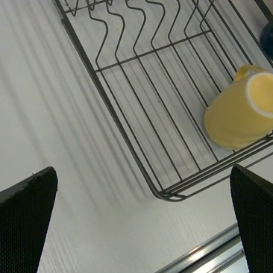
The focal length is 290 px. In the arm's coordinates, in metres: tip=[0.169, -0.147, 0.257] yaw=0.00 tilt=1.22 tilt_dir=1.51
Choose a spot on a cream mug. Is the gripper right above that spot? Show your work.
Cream mug: pixel (246, 108)
Spot straight below the gripper: (110, 211)
Gap right in the picture ≈ 0.139 m
Gap up in the picture ≈ 0.103 m
Picture right, in the arm's axes = (cos(yaw), sin(yaw)) = (cos(0.00), sin(0.00)) = (1.000, 0.000)
Picture up, in the arm's axes = (-sin(yaw), cos(yaw)) = (0.000, 1.000)
Move = gap right × picture right + gap up × picture up = 0.139 × (1.000, 0.000) + 0.103 × (0.000, 1.000) = (0.139, 0.103) m
Goal = tip + move = (0.169, -0.147) + (0.139, 0.103) = (0.308, -0.044) m
Distance to move = √(0.139² + 0.103²) = 0.173 m
Lined up (within 0.02 m)? 0.173 ≥ 0.02, so no
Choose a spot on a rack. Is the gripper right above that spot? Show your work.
Rack: pixel (97, 69)
Spot straight below the gripper: (110, 211)
Gap right in the picture ≈ -0.028 m
Gap up in the picture ≈ 0.206 m
Picture right, in the arm's axes = (cos(yaw), sin(yaw)) = (cos(0.00), sin(0.00)) = (1.000, 0.000)
Picture up, in the arm's axes = (-sin(yaw), cos(yaw)) = (0.000, 1.000)
Move = gap right × picture right + gap up × picture up = -0.028 × (1.000, 0.000) + 0.206 × (0.000, 1.000) = (-0.028, 0.206) m
Goal = tip + move = (0.169, -0.147) + (-0.028, 0.206) = (0.141, 0.059) m
Distance to move = √((-0.028)² + 0.206²) = 0.208 m
Lined up (within 0.02 m)? 0.208 ≥ 0.02, so no
